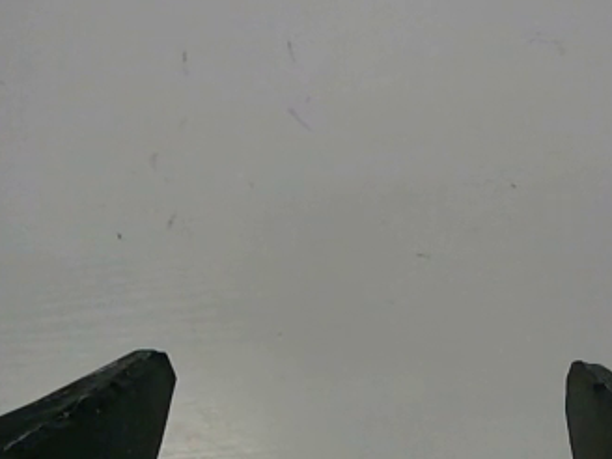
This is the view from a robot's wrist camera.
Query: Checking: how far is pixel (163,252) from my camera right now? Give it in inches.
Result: 16.1 in
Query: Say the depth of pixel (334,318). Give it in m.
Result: 0.403 m
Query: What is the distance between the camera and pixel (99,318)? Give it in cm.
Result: 39.2 cm
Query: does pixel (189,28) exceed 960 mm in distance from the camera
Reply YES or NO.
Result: NO
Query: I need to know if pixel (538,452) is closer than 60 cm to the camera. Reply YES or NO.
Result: YES
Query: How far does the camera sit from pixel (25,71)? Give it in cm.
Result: 44.0 cm
